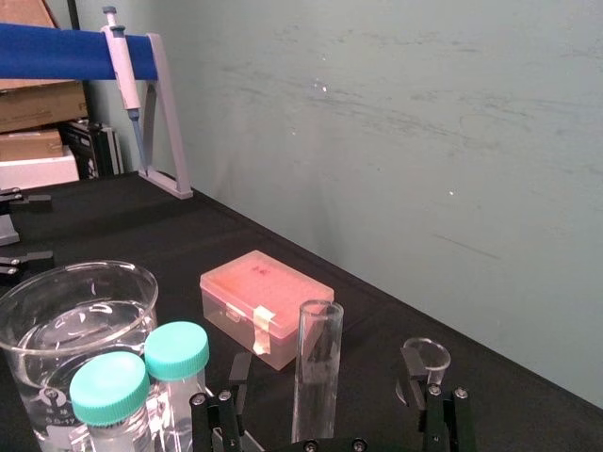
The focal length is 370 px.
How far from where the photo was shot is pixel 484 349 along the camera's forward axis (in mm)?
394

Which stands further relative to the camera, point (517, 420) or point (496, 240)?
point (496, 240)

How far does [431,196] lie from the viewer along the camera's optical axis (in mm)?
693

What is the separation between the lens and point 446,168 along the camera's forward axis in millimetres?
659

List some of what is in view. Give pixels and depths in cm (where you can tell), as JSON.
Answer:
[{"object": "wide beaker", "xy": [66, 329]}, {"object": "test tube", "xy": [317, 367], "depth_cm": 15.7}, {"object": "tiny beaker", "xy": [424, 358]}]

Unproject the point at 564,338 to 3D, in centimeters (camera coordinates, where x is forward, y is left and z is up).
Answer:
(60.2, -42.5, -17.5)

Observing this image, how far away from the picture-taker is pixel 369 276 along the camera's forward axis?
0.862m

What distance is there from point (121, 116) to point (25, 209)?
53.73 inches

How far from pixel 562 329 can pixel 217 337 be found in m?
0.558

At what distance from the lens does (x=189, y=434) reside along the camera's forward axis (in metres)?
0.217

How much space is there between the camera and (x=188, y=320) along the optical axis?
0.402 meters

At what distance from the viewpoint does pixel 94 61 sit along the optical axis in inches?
21.96

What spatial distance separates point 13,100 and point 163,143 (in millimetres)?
656

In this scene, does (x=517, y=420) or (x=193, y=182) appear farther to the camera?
(x=193, y=182)

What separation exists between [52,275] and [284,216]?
772 mm

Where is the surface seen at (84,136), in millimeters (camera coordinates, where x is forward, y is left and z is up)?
(1509, 906, 394)

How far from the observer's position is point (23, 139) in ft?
4.706

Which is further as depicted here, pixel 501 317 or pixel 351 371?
pixel 501 317
